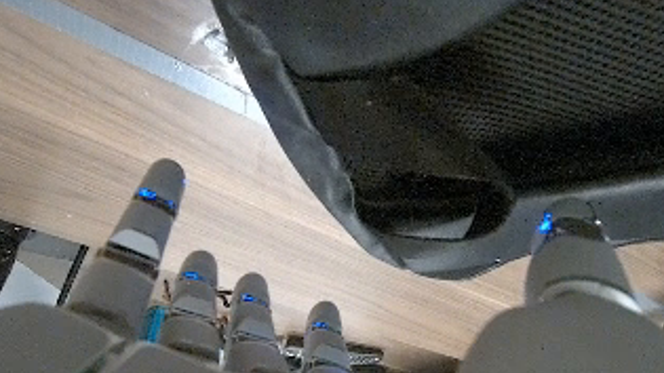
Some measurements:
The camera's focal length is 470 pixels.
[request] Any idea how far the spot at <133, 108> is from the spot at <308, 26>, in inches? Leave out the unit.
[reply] 8.4
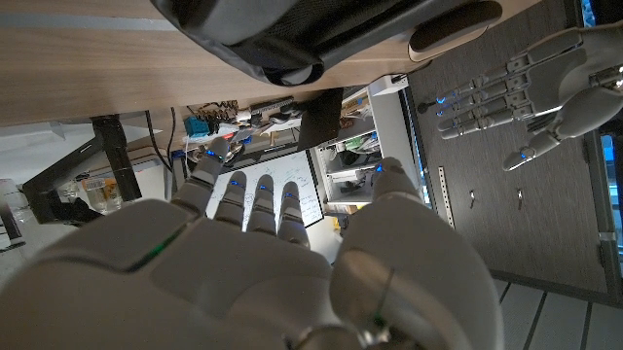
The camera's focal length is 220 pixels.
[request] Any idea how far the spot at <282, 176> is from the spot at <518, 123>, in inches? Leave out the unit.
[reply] 77.3
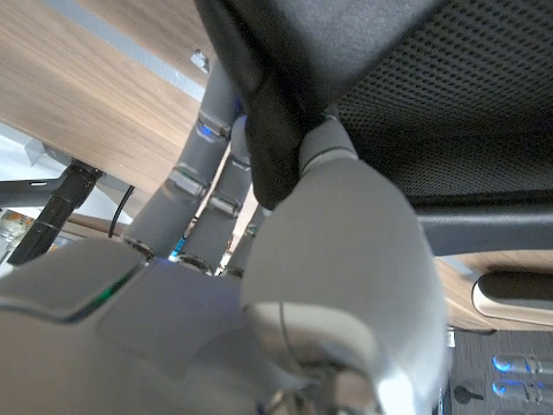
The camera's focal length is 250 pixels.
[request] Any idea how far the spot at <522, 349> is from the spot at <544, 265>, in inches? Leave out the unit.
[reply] 64.8
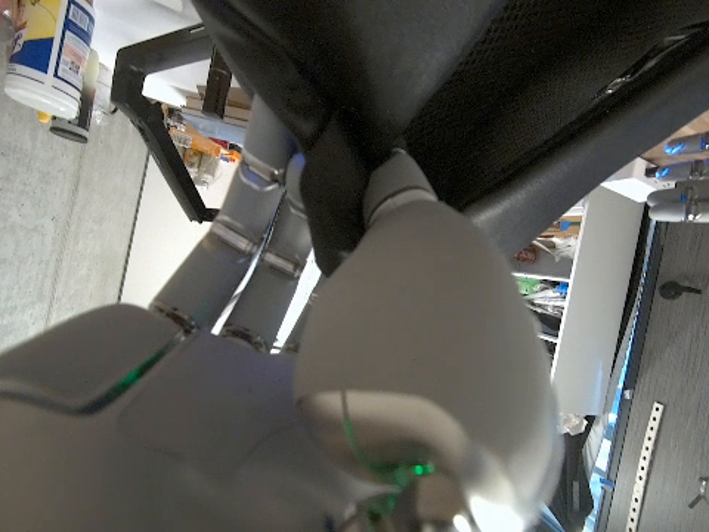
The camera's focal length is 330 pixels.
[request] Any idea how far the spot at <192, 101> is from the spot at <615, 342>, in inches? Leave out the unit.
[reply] 89.9
